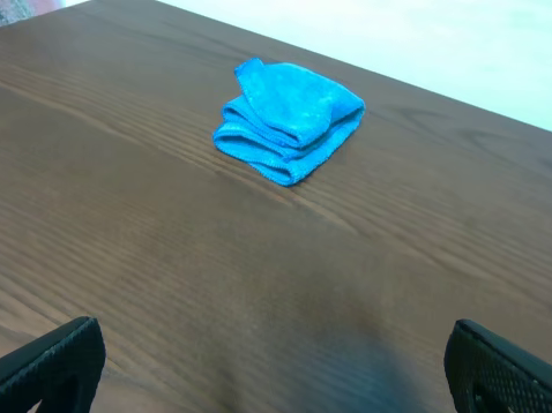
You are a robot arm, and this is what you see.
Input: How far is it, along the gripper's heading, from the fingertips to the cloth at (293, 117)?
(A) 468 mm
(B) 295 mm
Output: B
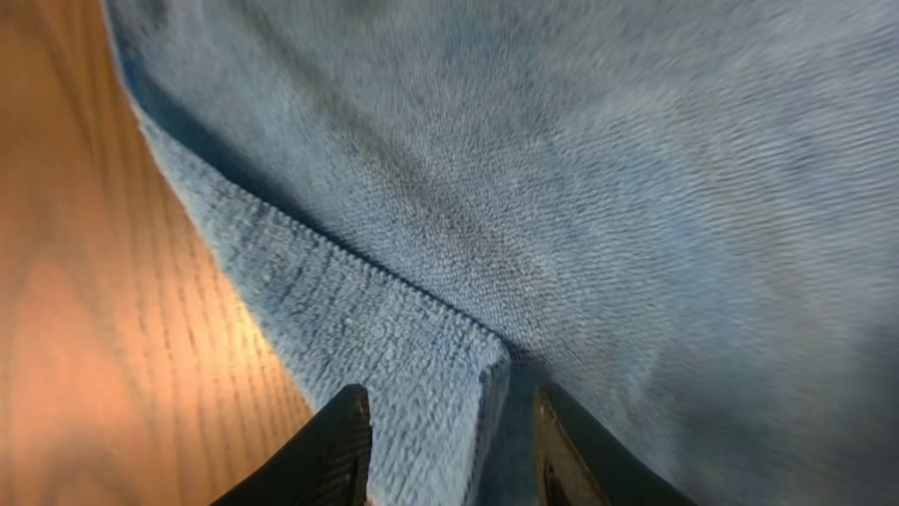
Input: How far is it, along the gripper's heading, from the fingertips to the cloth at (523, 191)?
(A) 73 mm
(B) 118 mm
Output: A
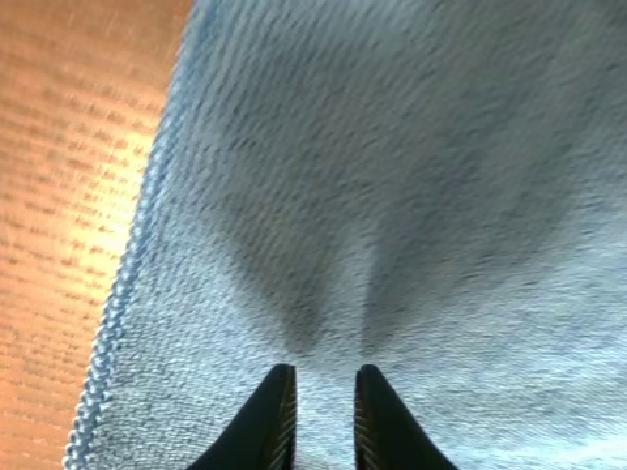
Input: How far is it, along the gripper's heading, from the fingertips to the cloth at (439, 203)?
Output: 17 mm
